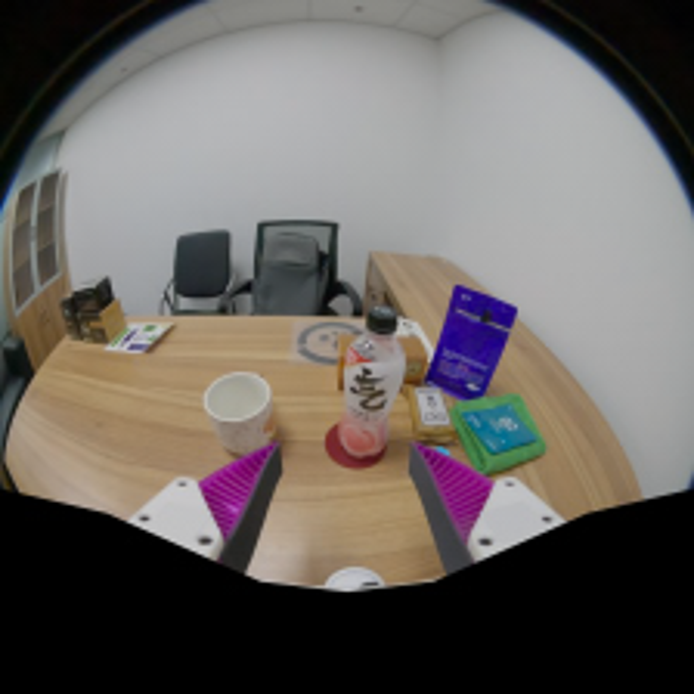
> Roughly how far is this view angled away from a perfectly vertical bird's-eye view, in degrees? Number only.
56
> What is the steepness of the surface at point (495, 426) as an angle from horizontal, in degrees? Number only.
5
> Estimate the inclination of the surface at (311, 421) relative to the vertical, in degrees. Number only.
90
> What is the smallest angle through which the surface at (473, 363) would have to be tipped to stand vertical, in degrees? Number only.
10
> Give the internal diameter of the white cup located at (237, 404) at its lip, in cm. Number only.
8.4
